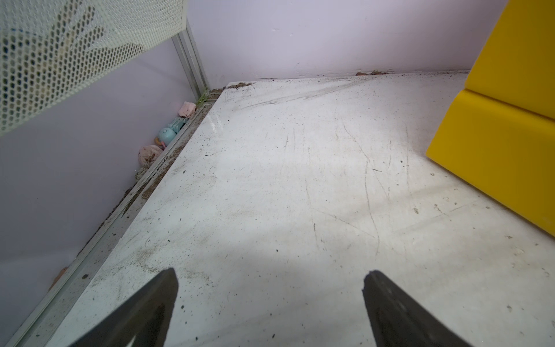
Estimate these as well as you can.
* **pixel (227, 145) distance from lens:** 29.2 centimetres.
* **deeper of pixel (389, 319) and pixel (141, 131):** Pixel (141, 131).
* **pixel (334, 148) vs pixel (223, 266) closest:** Pixel (223, 266).
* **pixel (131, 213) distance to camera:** 25.5 centimetres.
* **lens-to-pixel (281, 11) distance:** 34.4 centimetres.
